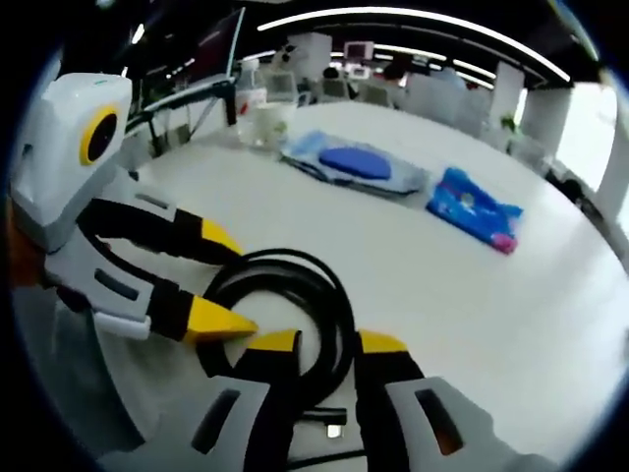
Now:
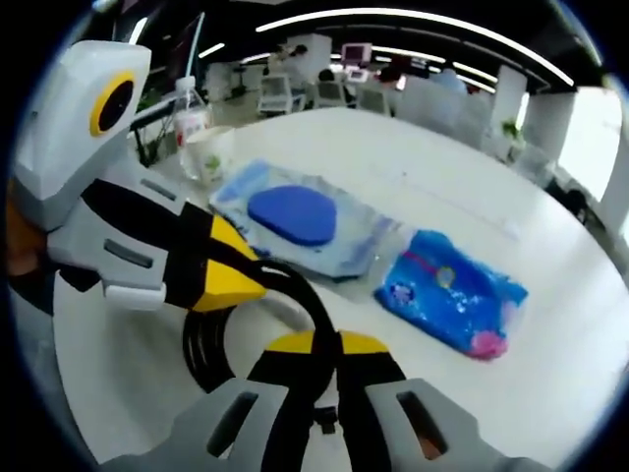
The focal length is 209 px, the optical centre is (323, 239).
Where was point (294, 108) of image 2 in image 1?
[300, 104]
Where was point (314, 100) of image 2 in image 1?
[317, 97]
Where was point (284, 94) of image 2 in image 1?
[290, 91]
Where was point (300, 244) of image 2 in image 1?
[368, 178]
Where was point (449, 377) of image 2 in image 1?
[486, 257]
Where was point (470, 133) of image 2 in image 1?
[470, 126]
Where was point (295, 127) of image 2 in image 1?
[322, 114]
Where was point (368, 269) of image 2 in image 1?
[422, 187]
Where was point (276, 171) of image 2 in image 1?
[333, 138]
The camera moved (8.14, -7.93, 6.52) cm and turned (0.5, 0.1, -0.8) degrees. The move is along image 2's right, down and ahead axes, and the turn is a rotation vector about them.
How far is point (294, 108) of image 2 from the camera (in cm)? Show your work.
Match in image 1: (300, 104)
Lens distortion: too large to triangulate
Depth by eye: about 226.9 cm
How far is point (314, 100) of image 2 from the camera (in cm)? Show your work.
Match in image 1: (317, 97)
Lens distortion: too large to triangulate
Depth by eye: about 245.3 cm
